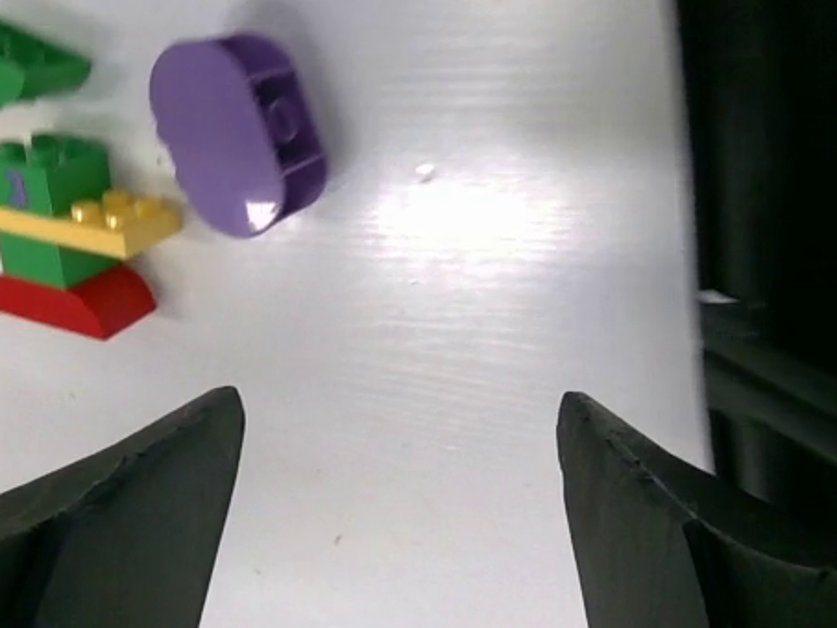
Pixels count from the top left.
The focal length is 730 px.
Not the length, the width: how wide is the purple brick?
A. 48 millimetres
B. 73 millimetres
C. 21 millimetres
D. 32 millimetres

A

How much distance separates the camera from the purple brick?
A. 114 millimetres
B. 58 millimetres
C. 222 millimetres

C

